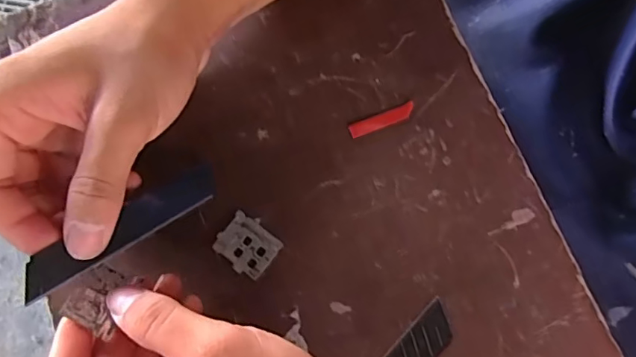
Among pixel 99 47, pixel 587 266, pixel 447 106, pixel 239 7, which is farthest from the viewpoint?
pixel 587 266

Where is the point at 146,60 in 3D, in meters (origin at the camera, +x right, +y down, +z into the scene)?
(-0.071, -0.049, 0.216)

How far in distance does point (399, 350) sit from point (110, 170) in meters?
0.158

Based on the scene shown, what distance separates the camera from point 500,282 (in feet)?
0.856

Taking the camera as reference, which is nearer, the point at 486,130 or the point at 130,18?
the point at 130,18

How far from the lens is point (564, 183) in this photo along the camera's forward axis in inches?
15.85

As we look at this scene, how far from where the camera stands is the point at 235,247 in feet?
0.874

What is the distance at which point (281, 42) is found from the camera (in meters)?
0.291

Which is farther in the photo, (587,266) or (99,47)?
(587,266)

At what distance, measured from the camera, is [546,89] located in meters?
0.408

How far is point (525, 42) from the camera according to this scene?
1.319 ft

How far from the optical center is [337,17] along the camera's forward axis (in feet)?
0.971

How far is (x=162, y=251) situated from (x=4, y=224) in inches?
2.90

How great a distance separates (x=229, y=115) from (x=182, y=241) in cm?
7.2

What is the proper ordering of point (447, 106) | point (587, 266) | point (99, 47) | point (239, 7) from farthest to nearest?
point (587, 266), point (447, 106), point (239, 7), point (99, 47)

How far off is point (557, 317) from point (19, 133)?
0.260m

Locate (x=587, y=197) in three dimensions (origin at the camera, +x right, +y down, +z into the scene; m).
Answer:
(0.209, 0.015, 0.404)

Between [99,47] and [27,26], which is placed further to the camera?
[27,26]

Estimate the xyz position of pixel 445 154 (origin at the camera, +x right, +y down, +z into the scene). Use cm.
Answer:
(6.8, -1.3, 27.7)

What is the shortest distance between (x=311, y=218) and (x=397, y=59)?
0.332 feet

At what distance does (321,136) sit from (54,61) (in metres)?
0.131

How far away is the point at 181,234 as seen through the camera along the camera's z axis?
10.58 inches

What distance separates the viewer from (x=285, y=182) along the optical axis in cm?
27.4
